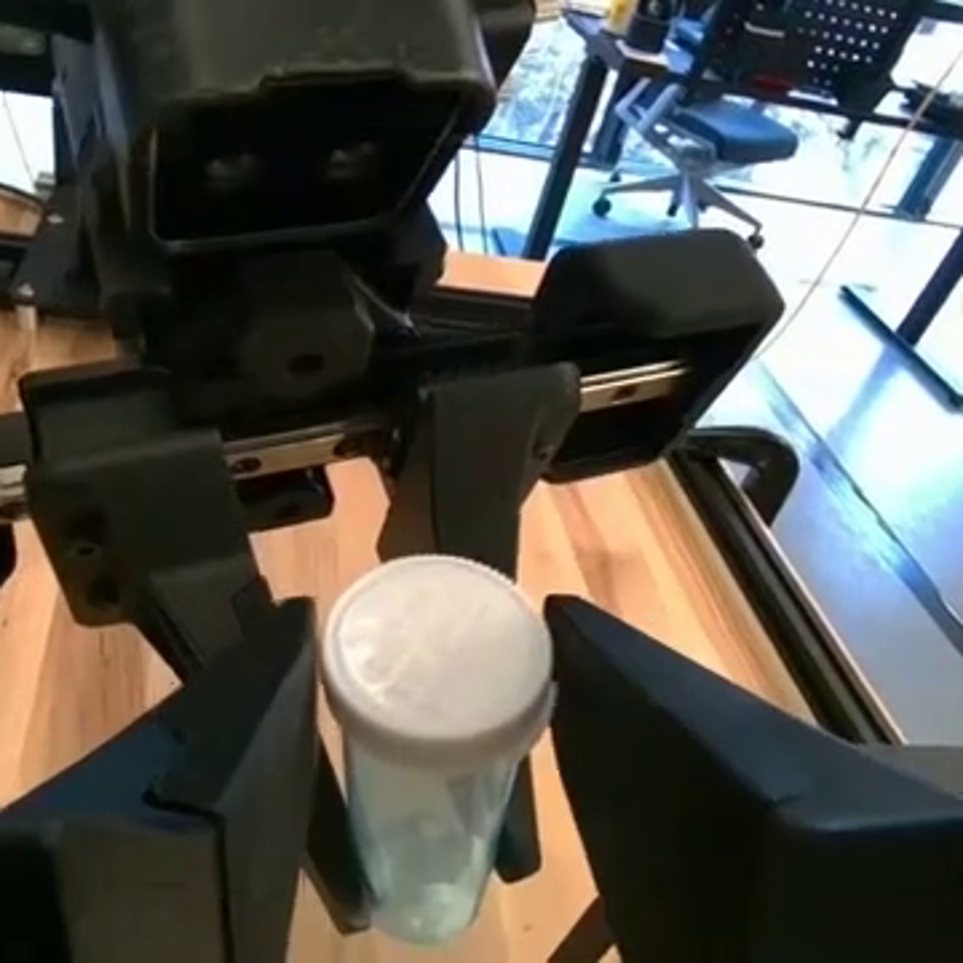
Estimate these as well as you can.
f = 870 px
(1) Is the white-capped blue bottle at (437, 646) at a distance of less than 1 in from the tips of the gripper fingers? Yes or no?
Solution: yes
